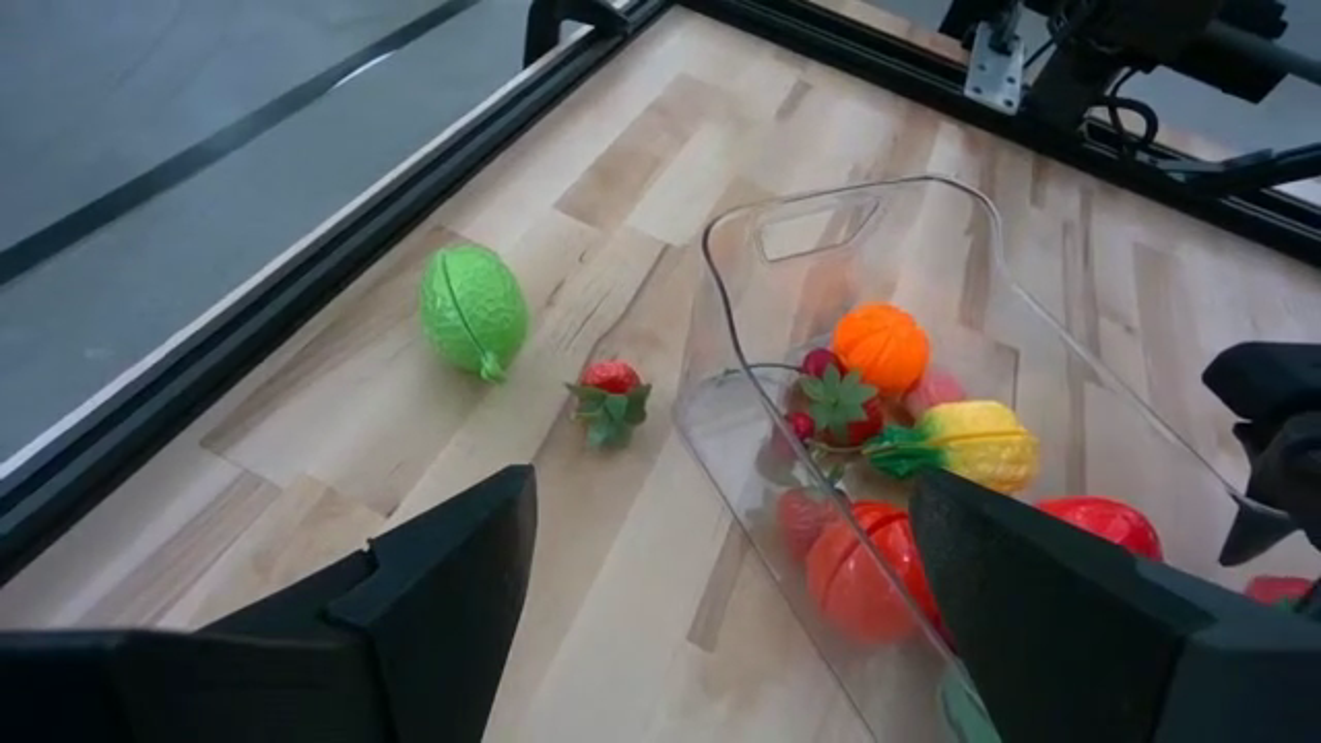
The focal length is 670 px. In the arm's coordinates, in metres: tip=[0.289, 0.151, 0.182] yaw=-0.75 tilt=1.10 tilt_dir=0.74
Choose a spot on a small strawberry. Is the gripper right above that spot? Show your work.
Small strawberry: pixel (611, 393)
Going straight down, the gripper lands: below the image
Error right in the image ≈ -0.013 m
Error up in the image ≈ 0.143 m
Image right, in the arm's axes = (cos(yaw), sin(yaw)) = (cos(-0.75), sin(-0.75)) = (0.732, -0.682)
Image up, in the arm's axes = (-sin(yaw), cos(yaw)) = (0.682, 0.732)
Move = error right * image right + error up * image up = -0.013 * (0.732, -0.682) + 0.143 * (0.682, 0.732) = (0.088, 0.114) m
Goal = tip + move = (0.289, 0.151) + (0.088, 0.114) = (0.377, 0.265) m
Distance to move = sqrt(0.088^2 + 0.114^2) = 0.144 m
Lined up (within 0.02 m)? 0.144 >= 0.02, so no
